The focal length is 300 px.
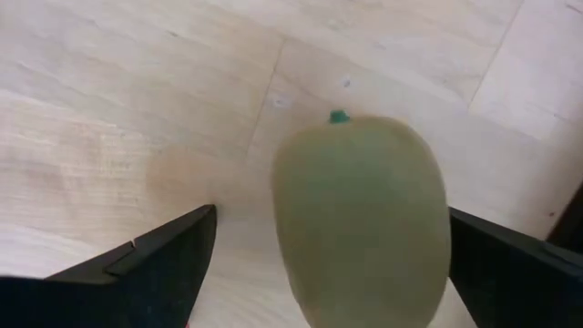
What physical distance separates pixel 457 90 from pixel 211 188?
0.323ft

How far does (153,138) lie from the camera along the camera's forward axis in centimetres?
10.3

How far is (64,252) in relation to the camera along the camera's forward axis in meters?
0.112

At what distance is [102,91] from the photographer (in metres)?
0.097

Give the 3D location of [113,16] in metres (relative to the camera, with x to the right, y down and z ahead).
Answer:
(-0.056, -0.047, 0.091)

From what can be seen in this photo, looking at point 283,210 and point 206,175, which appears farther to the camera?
point 206,175

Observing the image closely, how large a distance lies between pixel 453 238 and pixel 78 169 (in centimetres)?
12.8

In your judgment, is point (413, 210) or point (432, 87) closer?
point (413, 210)

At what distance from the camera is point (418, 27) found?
3.97 inches

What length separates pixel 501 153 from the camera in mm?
117

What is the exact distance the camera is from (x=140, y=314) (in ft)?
0.210

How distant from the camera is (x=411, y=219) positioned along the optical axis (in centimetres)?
7.9

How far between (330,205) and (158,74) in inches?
2.78

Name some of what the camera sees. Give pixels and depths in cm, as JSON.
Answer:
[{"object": "pale green oval fruit", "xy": [359, 210], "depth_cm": 7.9}]

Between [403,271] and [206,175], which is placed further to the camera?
[206,175]

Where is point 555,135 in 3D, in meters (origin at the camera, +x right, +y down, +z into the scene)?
(0.106, -0.012, 0.117)

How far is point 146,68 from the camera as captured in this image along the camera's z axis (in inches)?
3.80

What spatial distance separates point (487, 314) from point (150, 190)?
0.114m
